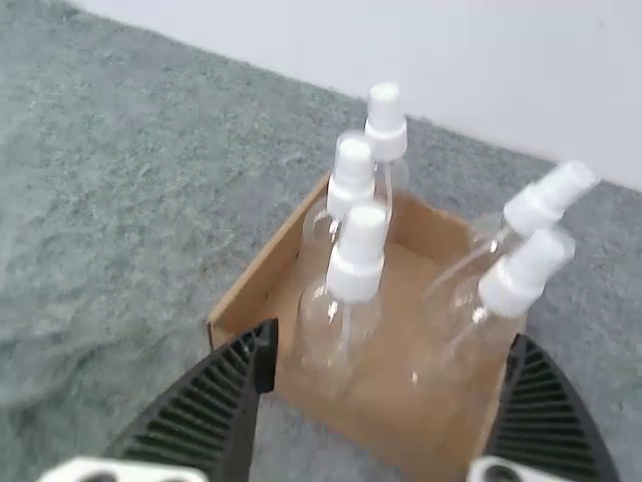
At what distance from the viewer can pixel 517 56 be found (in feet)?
1.481

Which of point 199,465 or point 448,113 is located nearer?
point 199,465

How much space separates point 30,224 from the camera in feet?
1.137

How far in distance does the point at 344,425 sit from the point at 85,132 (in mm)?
347

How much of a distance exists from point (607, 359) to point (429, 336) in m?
0.145

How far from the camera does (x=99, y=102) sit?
44.8 centimetres

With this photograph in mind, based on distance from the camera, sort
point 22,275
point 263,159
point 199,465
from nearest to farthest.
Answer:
point 199,465
point 22,275
point 263,159

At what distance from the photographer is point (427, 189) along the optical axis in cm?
45.8

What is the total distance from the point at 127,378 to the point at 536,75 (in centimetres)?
45.5

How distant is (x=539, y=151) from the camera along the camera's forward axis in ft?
1.695

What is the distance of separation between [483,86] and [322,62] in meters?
0.182

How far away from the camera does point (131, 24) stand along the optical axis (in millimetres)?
558

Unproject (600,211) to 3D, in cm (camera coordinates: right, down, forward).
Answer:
(27.8, -3.1, 46.8)

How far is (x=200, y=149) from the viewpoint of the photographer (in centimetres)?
43.5

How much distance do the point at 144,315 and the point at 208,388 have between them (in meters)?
0.240

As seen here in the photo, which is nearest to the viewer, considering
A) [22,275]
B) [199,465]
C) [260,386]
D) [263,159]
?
[199,465]

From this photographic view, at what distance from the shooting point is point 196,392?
0.095 metres

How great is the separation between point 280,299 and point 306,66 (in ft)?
1.048

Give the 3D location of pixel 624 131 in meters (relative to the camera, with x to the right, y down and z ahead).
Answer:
(0.303, -0.114, 0.467)

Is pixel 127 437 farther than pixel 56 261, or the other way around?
pixel 56 261

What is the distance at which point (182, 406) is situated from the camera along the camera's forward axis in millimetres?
92

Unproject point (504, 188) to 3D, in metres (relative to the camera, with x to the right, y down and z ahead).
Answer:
(0.182, -0.056, 0.475)

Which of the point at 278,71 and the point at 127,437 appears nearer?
the point at 127,437
